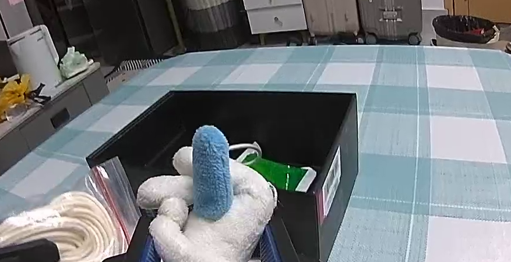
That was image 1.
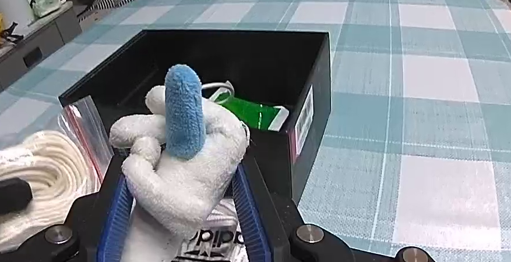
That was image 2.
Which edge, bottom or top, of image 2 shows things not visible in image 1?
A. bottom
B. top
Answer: A
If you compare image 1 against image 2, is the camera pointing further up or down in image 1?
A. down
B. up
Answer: B
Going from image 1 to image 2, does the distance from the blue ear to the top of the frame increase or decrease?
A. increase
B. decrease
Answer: B
